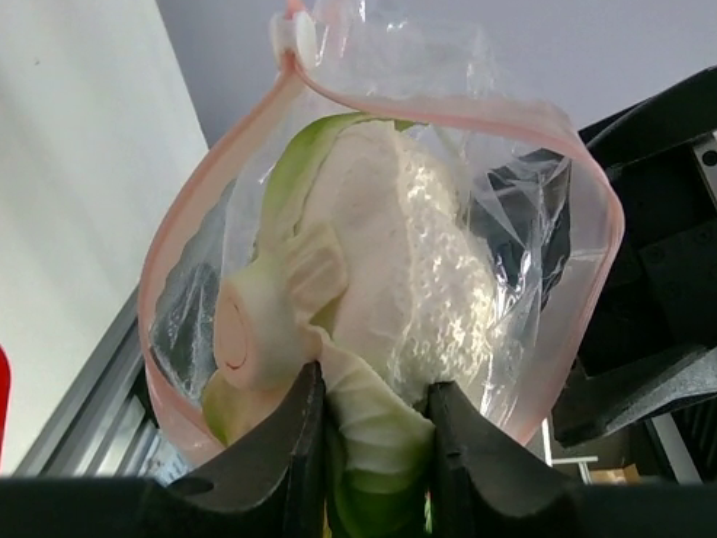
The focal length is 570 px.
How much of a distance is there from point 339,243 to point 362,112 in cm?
3.9

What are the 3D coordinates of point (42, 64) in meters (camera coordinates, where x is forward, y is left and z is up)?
(0.431, 0.228, 0.147)

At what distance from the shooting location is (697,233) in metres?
0.207

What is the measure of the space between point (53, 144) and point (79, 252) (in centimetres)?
8.0

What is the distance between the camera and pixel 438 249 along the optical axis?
132 millimetres

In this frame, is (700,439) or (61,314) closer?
(61,314)

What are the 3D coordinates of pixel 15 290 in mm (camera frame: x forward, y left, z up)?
(374, 220, -14)

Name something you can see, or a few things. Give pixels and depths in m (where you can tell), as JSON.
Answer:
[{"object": "white-and-green leafy vegetable", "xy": [361, 243], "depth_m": 0.134}, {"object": "zip-top bag", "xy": [521, 199]}, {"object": "pink zipper", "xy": [419, 105], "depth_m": 0.150}]

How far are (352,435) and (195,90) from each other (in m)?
0.716

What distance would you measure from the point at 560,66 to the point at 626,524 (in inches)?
29.78

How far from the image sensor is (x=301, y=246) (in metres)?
0.139

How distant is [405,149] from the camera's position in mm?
142

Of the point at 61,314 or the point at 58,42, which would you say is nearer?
the point at 61,314

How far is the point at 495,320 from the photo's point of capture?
0.136 metres

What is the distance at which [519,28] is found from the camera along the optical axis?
0.680 meters

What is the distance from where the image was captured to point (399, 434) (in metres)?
0.112

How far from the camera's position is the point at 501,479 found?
7.3 cm

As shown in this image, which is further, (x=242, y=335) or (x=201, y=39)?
(x=201, y=39)
